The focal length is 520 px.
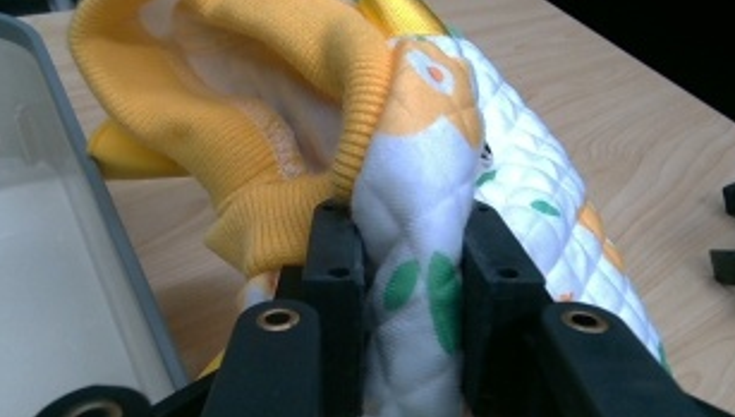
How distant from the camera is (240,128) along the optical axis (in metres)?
0.132

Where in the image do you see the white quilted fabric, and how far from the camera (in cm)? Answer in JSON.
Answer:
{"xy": [417, 281], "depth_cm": 8.3}

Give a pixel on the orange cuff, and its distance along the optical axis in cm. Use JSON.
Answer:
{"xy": [252, 77], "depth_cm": 13.4}

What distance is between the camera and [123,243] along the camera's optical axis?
167 millimetres

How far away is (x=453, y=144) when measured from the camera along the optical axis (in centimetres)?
8.7

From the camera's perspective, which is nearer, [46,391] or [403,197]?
[403,197]

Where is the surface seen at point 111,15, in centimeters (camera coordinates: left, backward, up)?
(6.9, -13.7, 5.2)

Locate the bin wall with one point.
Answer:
[99, 219]

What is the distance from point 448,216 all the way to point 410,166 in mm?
10

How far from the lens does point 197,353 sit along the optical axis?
0.240m

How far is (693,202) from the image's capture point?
390 millimetres

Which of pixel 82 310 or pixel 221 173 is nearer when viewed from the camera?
pixel 221 173

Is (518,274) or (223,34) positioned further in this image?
(223,34)

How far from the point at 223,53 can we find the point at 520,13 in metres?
0.491

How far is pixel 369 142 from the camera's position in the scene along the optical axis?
8.8 centimetres

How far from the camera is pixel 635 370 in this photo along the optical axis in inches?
2.46

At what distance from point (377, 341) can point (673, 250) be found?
33.4cm

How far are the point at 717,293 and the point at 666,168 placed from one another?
118mm

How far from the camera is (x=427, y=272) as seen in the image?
83 millimetres

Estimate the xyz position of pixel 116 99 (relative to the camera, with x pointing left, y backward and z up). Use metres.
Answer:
(0.070, -0.142, 0.030)
